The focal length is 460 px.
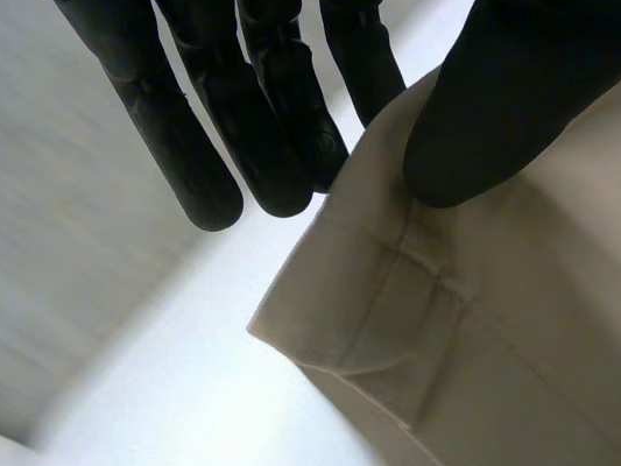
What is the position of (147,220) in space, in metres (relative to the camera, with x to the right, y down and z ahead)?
(-0.212, -0.016, 0.606)

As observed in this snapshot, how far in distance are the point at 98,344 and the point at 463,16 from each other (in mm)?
665

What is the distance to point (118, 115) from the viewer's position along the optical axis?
56.3 centimetres

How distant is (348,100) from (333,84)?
0.111ft

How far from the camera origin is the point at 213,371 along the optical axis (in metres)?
0.464

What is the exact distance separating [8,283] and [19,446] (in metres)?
0.207

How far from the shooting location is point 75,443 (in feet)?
1.830

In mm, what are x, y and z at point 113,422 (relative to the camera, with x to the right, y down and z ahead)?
(-221, 213, 529)

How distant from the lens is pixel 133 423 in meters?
0.499

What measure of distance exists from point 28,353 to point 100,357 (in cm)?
8.2

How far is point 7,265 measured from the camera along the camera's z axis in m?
0.555

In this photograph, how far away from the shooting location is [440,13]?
685mm

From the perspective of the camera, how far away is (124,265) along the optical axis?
0.608 metres

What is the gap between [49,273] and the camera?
1.885 ft

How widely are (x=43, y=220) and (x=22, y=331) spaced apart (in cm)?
14.1

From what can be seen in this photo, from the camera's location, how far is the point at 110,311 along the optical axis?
0.614m

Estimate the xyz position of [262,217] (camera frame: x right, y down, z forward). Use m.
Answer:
(-0.064, -0.022, 0.625)

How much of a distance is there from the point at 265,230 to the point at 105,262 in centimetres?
20.8
